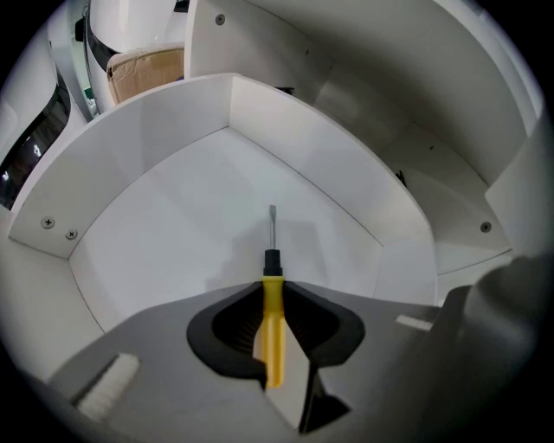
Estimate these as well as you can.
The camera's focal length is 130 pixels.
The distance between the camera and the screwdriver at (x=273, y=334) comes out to 8.6 cm.
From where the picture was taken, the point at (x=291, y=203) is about 15.3 cm away.
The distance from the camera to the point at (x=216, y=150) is 15.3 cm.
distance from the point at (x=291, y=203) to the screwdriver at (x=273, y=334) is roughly 13.3 cm
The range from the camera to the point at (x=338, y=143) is 12.1 cm.
